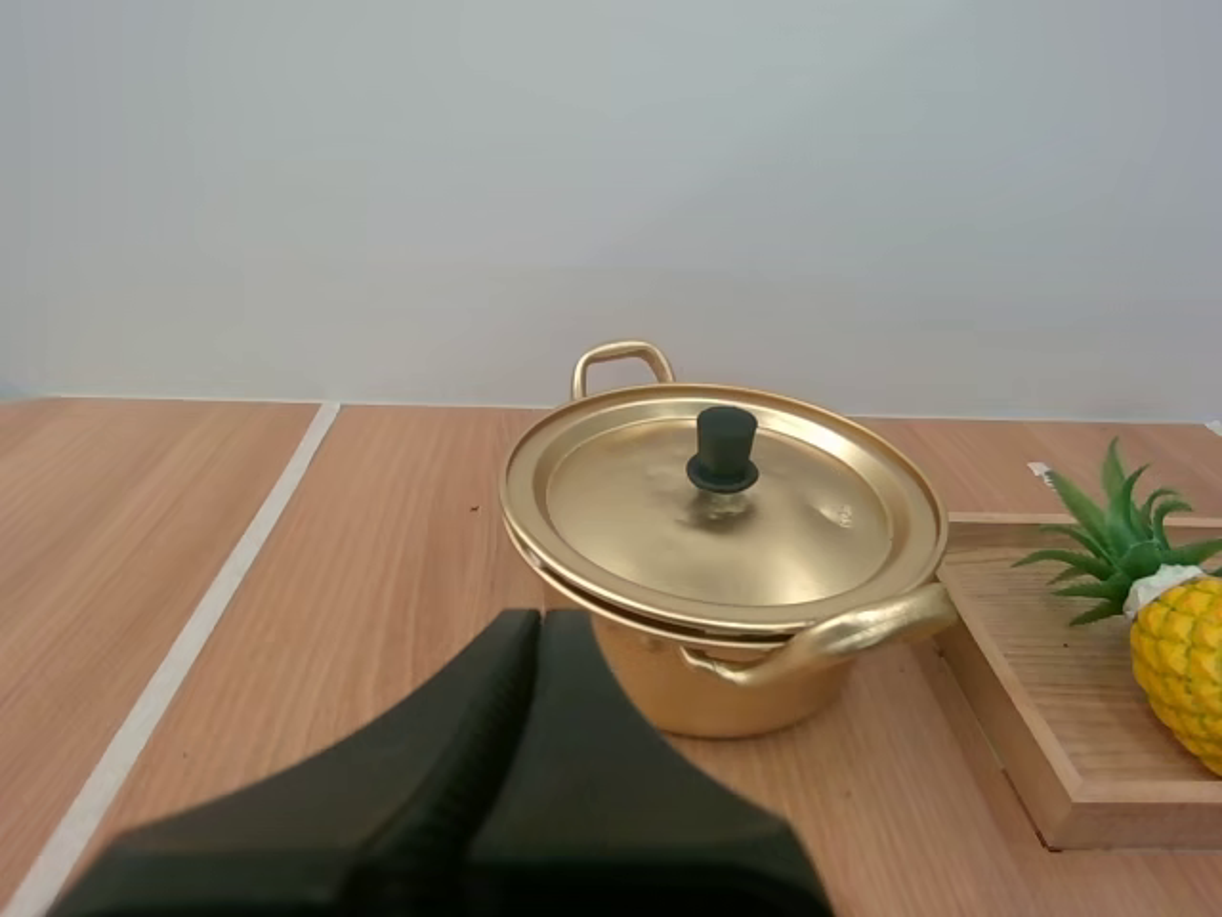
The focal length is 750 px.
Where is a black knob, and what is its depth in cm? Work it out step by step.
Position in the image: (722, 469)
Edge pixels: (722, 407), (722, 491)
Apparent span = 491 − 407 = 84 px
Real span ≈ 3.2 cm
Depth = focal length × real span / apparent span = 750 × 3.2 / 84 = 28.6 cm
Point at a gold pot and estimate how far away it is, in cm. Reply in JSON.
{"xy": [749, 543], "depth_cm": 25.9}
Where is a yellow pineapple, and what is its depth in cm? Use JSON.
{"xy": [1152, 581], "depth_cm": 28.4}
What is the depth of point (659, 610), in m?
0.226
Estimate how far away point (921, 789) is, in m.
0.261
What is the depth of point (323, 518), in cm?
38.2
